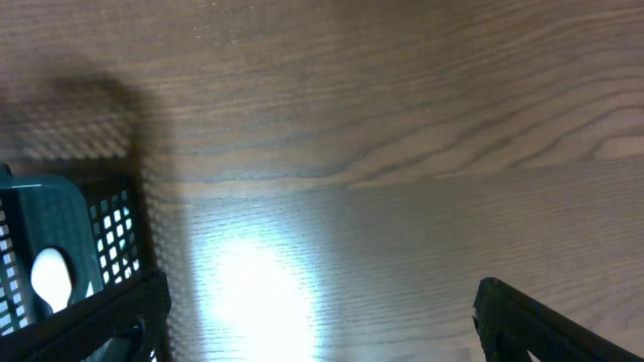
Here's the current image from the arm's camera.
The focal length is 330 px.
**how wide the white spoon is (millimeters)? Answer in JSON.**
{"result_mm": 33}

**Along whichever side is longest, how long is the white spoon (millimeters)? Answer in JSON.**
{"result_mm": 55}

**Quick one: depth of the white spoon (millimeters)? Answer in JSON.**
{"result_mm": 293}

